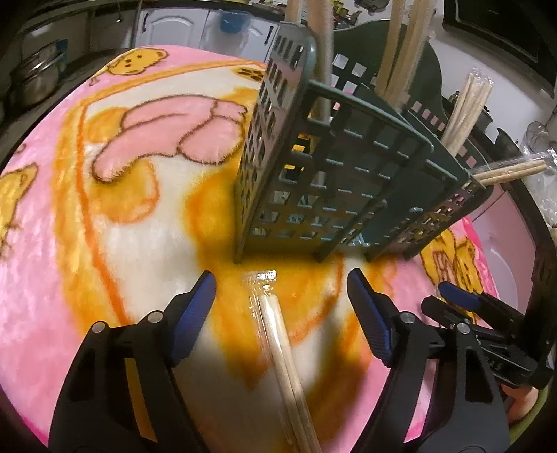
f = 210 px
camera depth of point <323, 323> (centimetres): 12
nearest pick (point <238, 256>, point <177, 345>): point <177, 345>
point <167, 277> observed depth (centimetres): 11
Distance (point <379, 160>, point <167, 277>) (centimetres): 12
point <284, 269> observed depth (centimetres): 14
